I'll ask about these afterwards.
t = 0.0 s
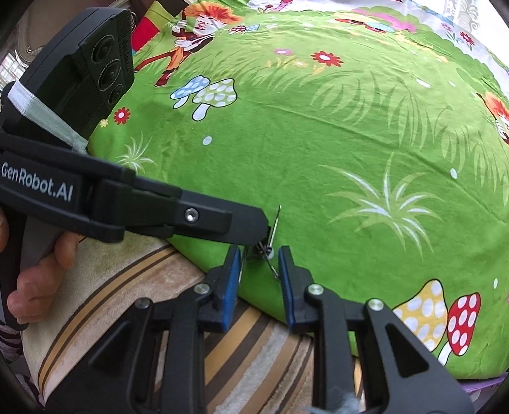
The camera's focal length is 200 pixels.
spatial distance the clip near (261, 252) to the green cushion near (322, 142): 9.7 cm
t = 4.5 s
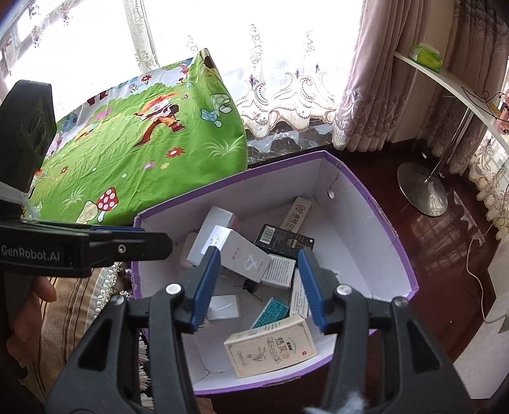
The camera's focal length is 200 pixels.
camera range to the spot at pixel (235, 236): 23.2 cm
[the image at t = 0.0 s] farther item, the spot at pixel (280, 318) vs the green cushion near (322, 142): the green cushion near (322, 142)
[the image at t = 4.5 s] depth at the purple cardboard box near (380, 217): 22.0 cm
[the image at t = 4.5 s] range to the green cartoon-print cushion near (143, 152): 33.9 cm
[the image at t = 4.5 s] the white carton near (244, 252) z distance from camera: 24.1 cm
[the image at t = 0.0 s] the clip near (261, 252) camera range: 13.4 cm
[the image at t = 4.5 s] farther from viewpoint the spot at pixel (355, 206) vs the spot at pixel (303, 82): the spot at pixel (303, 82)
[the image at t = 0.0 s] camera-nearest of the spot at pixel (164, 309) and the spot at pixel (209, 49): the spot at pixel (164, 309)
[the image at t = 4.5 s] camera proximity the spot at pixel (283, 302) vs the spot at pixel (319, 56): the spot at pixel (283, 302)
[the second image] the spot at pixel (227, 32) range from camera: 52.6 cm
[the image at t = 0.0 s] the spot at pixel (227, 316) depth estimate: 7.1 cm
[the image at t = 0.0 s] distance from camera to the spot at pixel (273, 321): 12.2 cm
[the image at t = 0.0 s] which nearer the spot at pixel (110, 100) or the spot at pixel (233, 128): the spot at pixel (110, 100)
